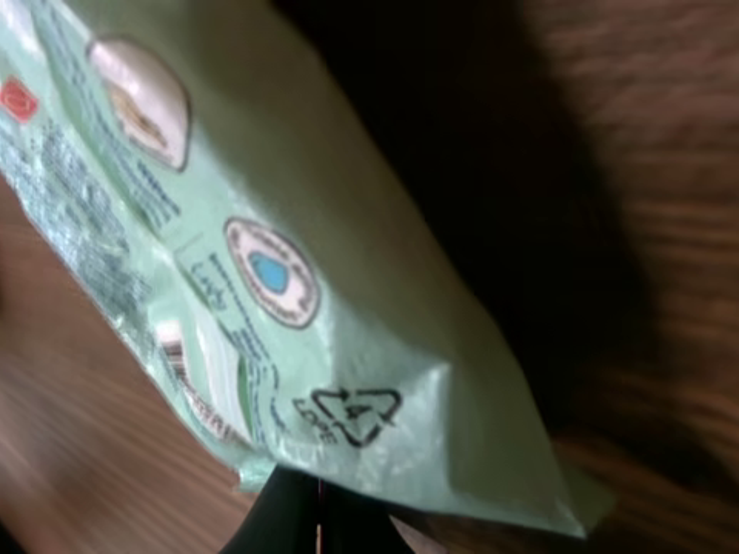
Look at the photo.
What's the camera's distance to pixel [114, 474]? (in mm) 179
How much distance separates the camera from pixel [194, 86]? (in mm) 54
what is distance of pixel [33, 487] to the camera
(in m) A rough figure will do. 0.27
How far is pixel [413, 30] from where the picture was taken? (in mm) 62
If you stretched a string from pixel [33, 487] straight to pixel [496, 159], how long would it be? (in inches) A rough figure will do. 13
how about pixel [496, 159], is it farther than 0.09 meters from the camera No.
